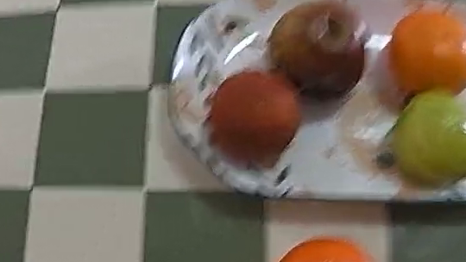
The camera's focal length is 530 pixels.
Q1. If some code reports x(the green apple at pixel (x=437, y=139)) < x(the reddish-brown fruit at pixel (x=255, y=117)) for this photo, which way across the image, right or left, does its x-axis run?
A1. Left.

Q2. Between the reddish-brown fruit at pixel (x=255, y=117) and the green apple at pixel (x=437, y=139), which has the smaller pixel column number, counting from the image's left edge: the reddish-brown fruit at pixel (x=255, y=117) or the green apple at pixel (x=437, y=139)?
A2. The reddish-brown fruit.

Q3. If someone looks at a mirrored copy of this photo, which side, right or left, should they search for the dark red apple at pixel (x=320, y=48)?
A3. Left.

